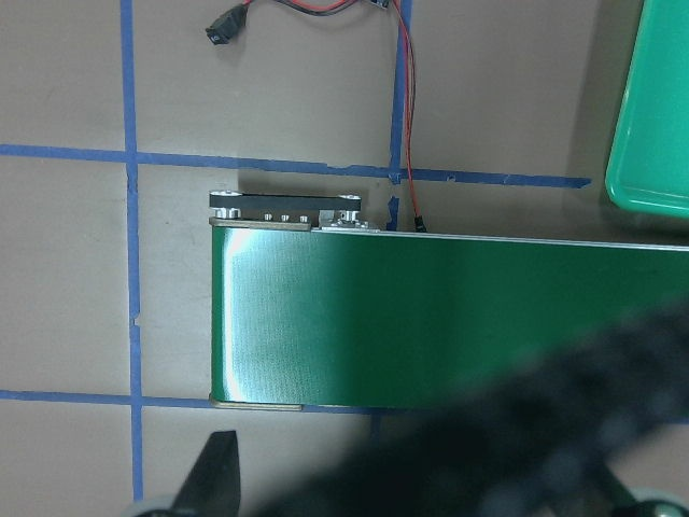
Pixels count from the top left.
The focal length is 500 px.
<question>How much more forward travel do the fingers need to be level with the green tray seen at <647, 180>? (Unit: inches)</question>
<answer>12.6 in.</answer>
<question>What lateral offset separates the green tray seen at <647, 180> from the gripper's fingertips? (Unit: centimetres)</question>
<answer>Right by 27.2 cm.</answer>
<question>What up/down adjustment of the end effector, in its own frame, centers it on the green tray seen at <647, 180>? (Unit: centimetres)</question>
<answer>Up by 10.0 cm.</answer>
